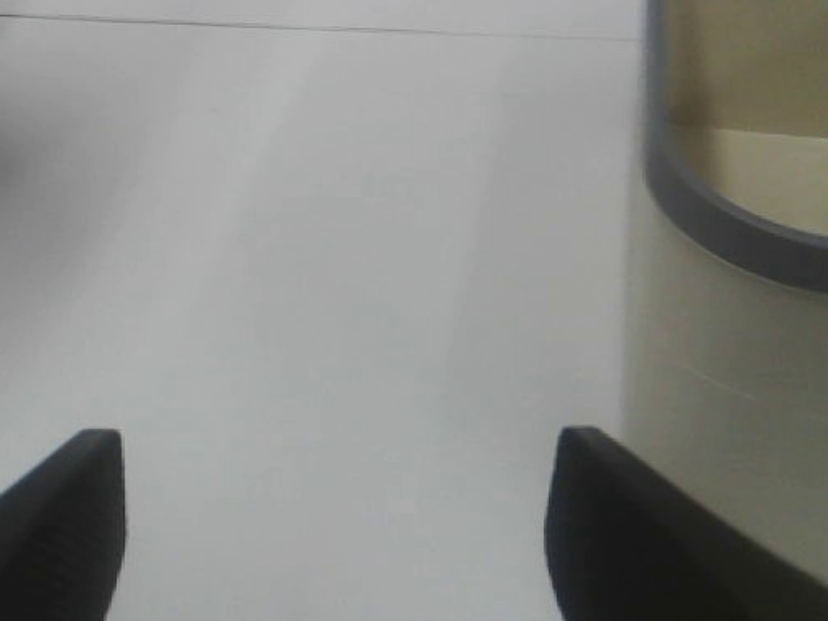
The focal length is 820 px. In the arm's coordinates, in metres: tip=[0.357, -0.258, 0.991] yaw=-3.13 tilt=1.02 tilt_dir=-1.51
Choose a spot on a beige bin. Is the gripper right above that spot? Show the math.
Beige bin: at (746, 317)
Spot straight below the gripper: below the picture
Gap right in the picture ≈ 0.122 m
Gap up in the picture ≈ 0.095 m
Picture right, in the arm's axes = (cos(yaw), sin(yaw)) = (cos(-3.13), sin(-3.13)) = (-1.000, -0.012)
Picture up, in the arm's axes = (-sin(yaw), cos(yaw)) = (0.012, -1.000)
Move = gap right * picture right + gap up * picture up = 0.122 * (-1.000, -0.012) + 0.095 * (0.012, -1.000) = (-0.121, -0.096) m
New position = tip + move = (0.357, -0.258) + (-0.121, -0.096) = (0.236, -0.354) m
Length of the move = sqrt((-0.121)^2 + (-0.096)^2) = 0.154 m
Lined up (within 0.02 m)? 0.154 >= 0.02, so no
